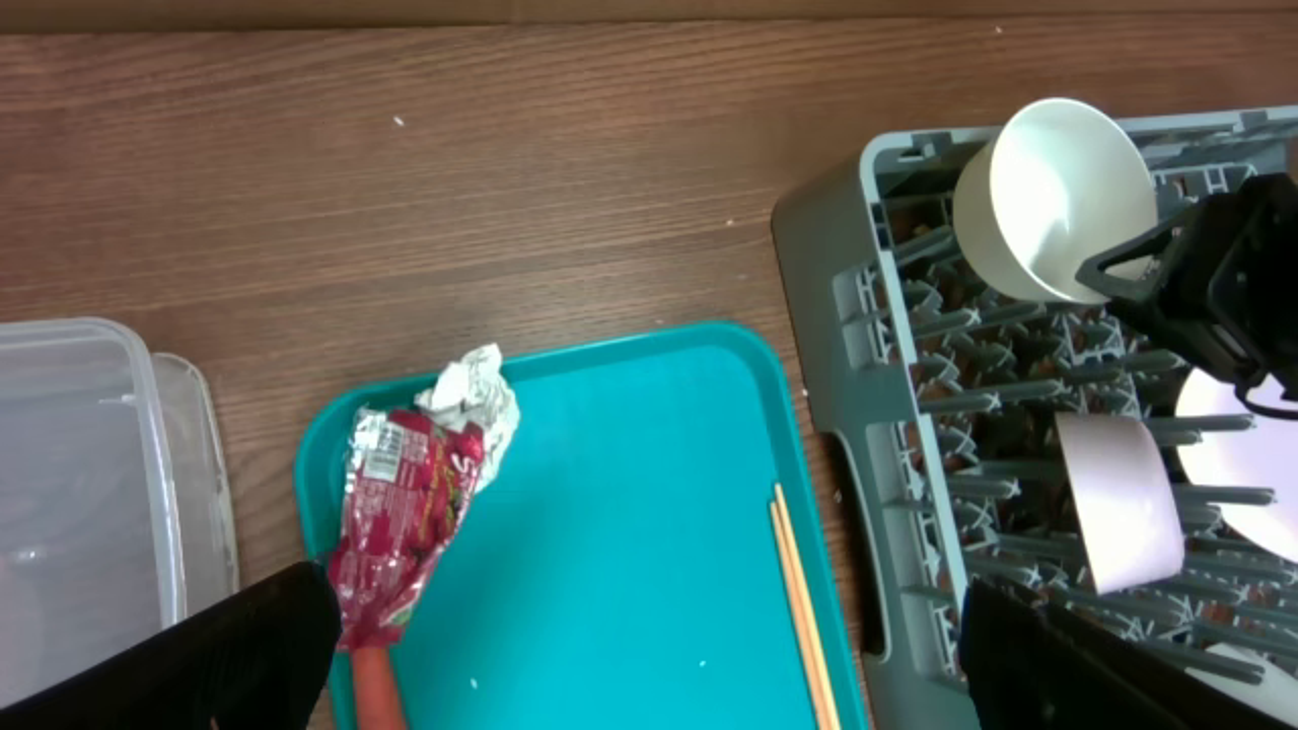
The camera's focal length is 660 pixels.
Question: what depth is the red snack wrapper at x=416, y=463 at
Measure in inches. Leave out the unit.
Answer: 14.1

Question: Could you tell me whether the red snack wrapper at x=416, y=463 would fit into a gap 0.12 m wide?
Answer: yes

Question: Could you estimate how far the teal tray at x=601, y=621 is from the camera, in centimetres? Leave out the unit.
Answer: 40.6

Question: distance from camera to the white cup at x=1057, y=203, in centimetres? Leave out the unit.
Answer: 40.6

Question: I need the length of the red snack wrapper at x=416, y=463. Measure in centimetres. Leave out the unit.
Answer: 12.3

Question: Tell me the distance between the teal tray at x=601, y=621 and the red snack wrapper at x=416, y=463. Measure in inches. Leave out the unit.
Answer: 5.9

